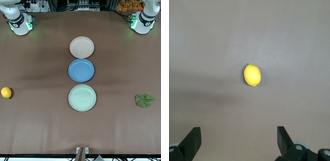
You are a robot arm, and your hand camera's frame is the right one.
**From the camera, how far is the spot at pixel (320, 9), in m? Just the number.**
0.51

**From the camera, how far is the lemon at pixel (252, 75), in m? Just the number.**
0.48

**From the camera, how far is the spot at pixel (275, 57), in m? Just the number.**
0.53

